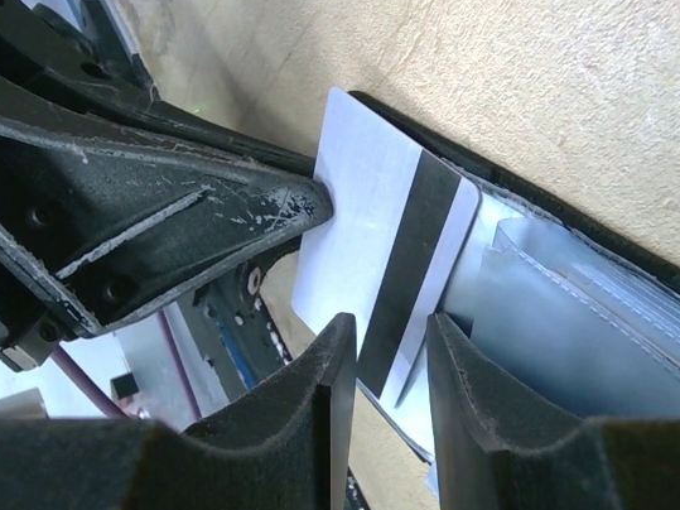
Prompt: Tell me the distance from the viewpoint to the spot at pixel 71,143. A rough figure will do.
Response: 15 cm

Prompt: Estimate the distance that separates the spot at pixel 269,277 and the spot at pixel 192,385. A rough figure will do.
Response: 21 cm

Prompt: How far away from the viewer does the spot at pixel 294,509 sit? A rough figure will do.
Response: 6 cm

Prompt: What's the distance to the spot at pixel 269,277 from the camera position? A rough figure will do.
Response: 26 cm

